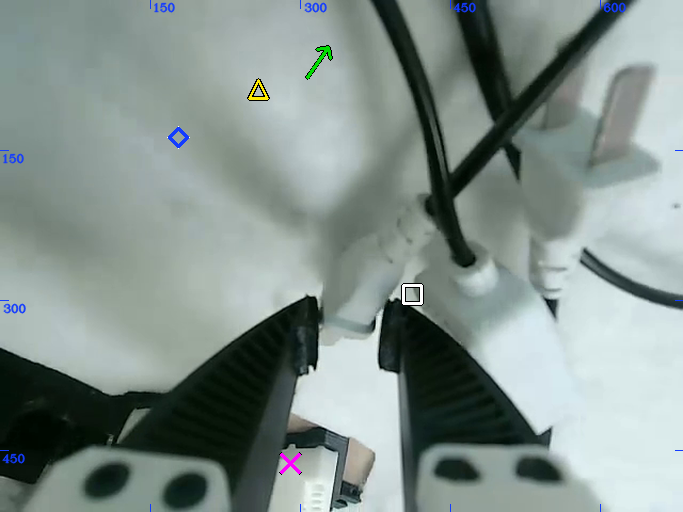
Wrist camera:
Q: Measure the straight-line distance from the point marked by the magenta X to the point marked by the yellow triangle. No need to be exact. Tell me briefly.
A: Just about 165mm.
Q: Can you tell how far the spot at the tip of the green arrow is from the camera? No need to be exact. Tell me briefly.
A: 93mm or so.
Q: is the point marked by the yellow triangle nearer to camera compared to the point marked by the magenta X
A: Yes.
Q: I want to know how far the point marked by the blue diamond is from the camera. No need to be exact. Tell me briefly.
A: Approximately 113mm.
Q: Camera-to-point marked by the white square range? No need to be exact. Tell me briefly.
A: Roughly 140mm from the viewpoint.
